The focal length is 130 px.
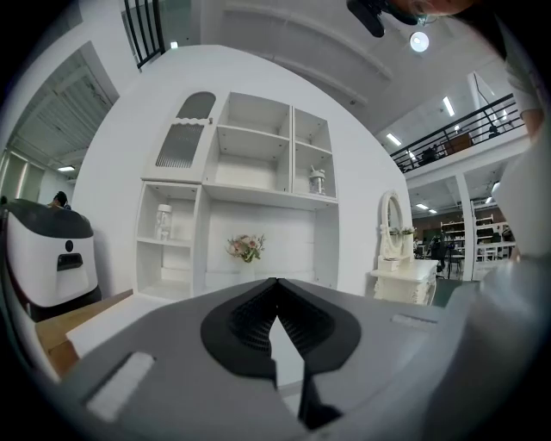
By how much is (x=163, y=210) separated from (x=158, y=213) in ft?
0.079

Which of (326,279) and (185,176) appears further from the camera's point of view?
(326,279)

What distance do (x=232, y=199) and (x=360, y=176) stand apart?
1.171 metres

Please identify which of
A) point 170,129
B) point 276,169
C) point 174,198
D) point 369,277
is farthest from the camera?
point 369,277

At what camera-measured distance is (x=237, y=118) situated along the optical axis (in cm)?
75.6

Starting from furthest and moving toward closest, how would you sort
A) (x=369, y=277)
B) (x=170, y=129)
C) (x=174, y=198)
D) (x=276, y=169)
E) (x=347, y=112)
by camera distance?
(x=347, y=112) > (x=369, y=277) > (x=276, y=169) > (x=174, y=198) > (x=170, y=129)

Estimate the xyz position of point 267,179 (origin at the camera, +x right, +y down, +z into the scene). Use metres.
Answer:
(-0.060, -0.249, 0.810)

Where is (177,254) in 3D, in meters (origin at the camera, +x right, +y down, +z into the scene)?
(-0.551, 0.202, 0.609)

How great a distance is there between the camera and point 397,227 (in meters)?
1.249

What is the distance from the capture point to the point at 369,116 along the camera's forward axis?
3419mm

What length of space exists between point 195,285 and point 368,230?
134.0cm

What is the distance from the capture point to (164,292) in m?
0.424

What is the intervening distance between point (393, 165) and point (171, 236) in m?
2.582

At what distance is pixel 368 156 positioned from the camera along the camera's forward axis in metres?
1.227

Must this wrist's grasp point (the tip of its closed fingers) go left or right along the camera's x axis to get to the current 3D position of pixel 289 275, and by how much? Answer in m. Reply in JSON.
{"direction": "right", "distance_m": 0.073}

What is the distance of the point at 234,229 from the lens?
717 millimetres

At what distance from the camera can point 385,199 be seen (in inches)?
43.83

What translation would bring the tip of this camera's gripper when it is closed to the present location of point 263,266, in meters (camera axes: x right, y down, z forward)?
(-0.088, 0.230, 0.626)

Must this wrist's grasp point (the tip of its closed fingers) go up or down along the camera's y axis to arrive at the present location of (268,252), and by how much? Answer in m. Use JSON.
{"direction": "down", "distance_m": 0.151}

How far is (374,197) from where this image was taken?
3.740ft

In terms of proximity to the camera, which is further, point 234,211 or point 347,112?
point 347,112

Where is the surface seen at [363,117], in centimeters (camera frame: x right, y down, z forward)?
(321.6, -373.5, 353.5)

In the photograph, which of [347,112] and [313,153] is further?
[347,112]

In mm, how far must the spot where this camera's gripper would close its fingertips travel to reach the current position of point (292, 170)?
577

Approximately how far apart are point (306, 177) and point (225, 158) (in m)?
0.551

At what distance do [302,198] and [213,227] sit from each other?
0.508 metres

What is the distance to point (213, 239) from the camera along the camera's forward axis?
2.224ft
